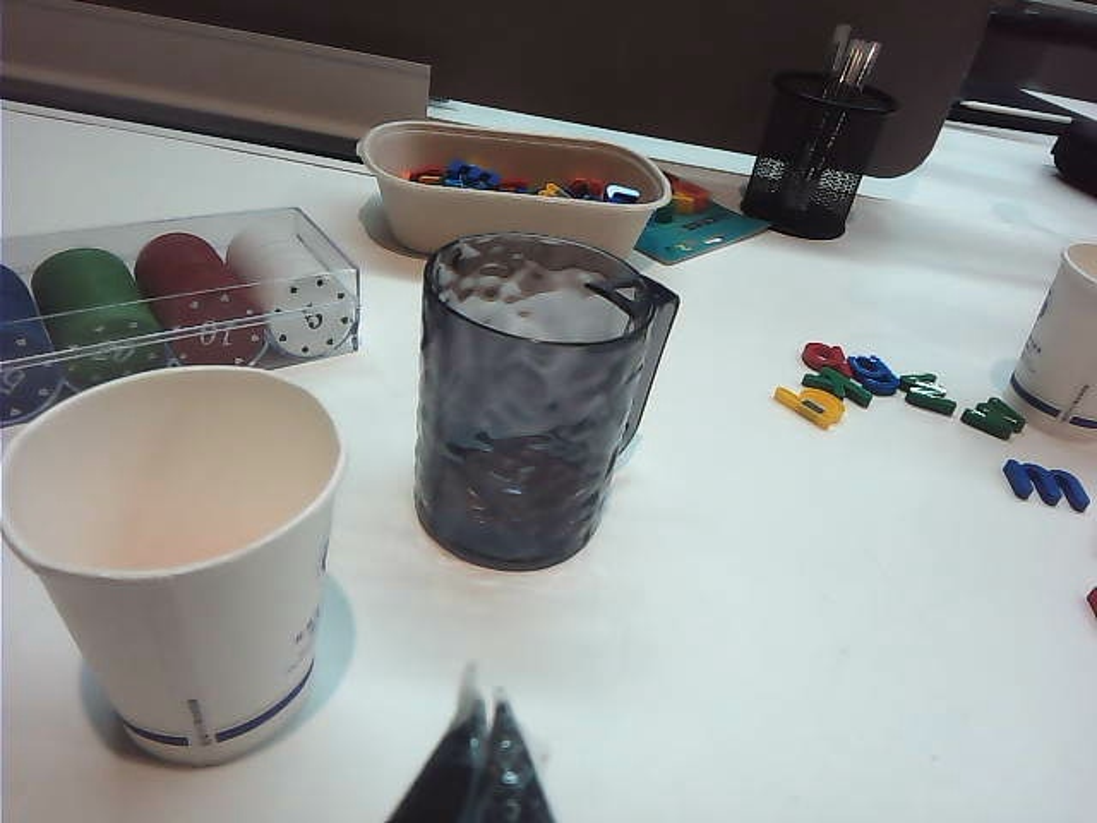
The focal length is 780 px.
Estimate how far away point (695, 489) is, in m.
0.332
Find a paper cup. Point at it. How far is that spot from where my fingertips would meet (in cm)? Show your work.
Where the fingertips would meet: pixel (485, 712), depth ≈ 9.6 cm
Paper cup: pixel (191, 619), depth ≈ 16.4 cm
Ahead = object depth - fingertip depth = 16.4 - 9.6 = 6.8 cm
Right of the fingertips ≈ -6.8 cm
Down from the fingertips ≈ 0.7 cm
Total distance = √(ahead² + right² + down²) = √(6.8² + (-6.8)² + 0.7²) = 9.6 cm
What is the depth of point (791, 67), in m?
0.626
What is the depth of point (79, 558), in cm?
19.3
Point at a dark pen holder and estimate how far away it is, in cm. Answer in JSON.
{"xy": [821, 153], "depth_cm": 56.3}
